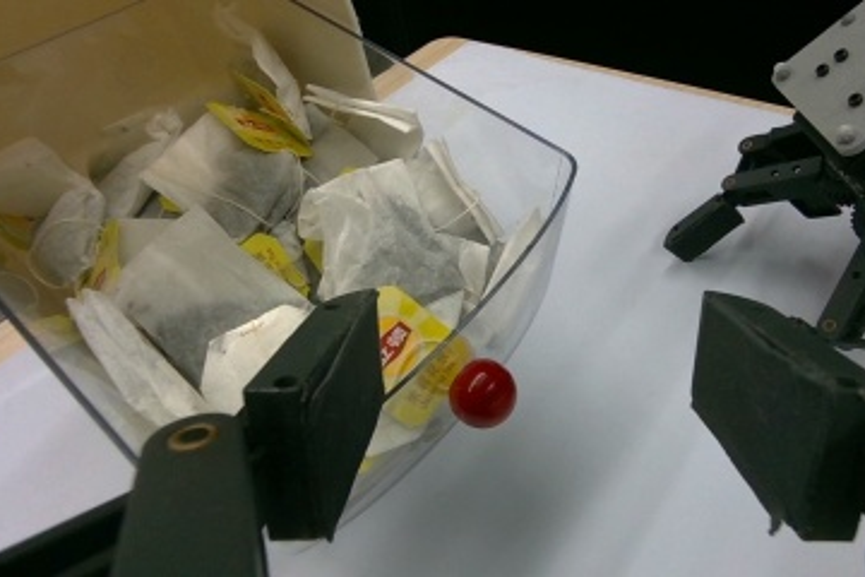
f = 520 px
Before I do anything, I need to know how wide the red knob seen at 484,393 is. In metres, please. Number only. 0.016
Quick one: depth of the tea bags seen at 217,258? In metres, please. Number only. 0.156
